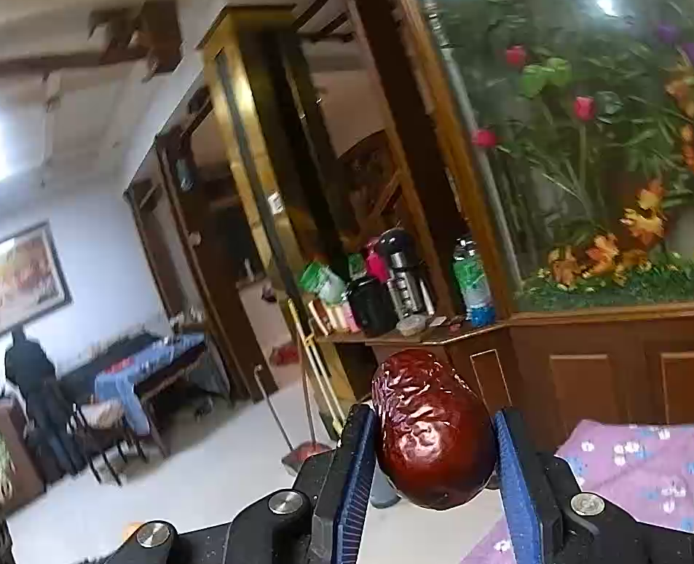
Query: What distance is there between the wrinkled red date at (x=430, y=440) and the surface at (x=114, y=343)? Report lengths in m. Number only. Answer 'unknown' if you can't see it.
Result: 5.07
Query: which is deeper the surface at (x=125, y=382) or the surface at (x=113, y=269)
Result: surface at (x=113, y=269)
